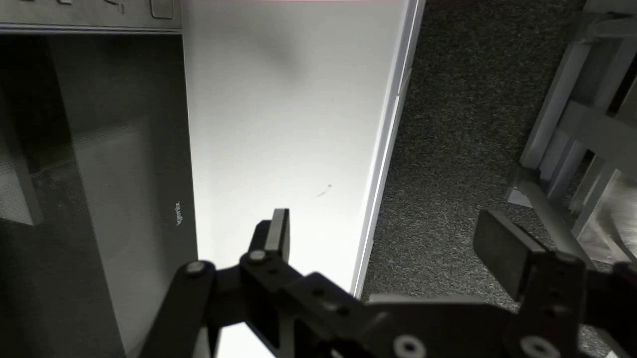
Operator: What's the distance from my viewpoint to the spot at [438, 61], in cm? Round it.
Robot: The camera is 106 centimeters from the spot at [438, 61].
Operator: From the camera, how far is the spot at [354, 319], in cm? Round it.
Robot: It's 8 centimeters away.
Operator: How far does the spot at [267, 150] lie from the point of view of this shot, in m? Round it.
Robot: I'd estimate 0.34 meters.
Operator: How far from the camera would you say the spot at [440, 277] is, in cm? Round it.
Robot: I'd say 133 centimeters.
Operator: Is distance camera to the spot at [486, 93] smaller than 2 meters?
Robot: Yep.
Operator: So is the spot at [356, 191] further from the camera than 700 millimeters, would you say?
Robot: Nope.
